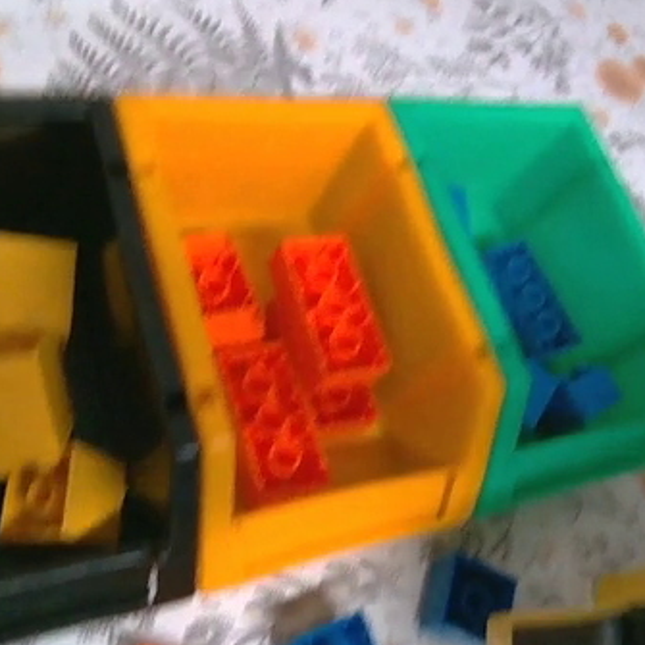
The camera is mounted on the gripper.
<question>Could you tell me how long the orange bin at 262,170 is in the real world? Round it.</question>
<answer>~7 inches</answer>
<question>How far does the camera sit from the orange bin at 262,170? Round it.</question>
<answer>~13 inches</answer>
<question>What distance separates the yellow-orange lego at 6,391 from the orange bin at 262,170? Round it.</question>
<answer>~6 inches</answer>
